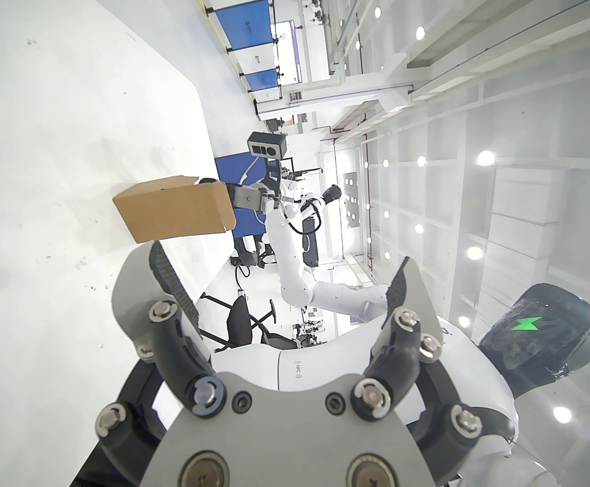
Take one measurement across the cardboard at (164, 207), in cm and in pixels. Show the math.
Real span: about 17.2 cm
Edges: (120, 213), (229, 200)
Span in pixels = sqrt((229 - 120)^2 + (213 - 200)^2) = 110 px
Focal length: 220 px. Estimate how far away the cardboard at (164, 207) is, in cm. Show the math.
Distance = focal length * real span / span in pixels = 220 * 17.2 / 110 = 34.4 cm
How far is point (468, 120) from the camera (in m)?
3.95
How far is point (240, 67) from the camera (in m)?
4.65
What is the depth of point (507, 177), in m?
3.87
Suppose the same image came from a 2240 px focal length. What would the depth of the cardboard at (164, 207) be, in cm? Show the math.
Distance = focal length * real span / span in pixels = 2240 * 17.2 / 110 = 350.3 cm
